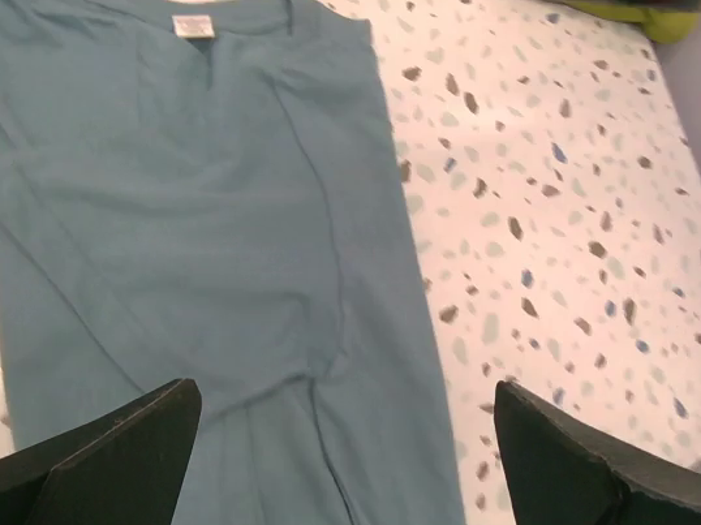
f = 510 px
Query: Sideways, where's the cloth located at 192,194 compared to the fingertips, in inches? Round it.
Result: I'd say 4 in left.
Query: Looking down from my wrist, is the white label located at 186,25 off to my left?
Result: yep
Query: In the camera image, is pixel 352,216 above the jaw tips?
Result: Yep.
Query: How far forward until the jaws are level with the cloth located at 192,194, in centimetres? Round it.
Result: Around 20 cm to go.
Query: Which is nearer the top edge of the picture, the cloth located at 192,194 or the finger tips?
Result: The cloth located at 192,194 is closer to the top edge than the finger tips.
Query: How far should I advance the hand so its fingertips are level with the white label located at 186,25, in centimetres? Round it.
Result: I'd say 30 cm.
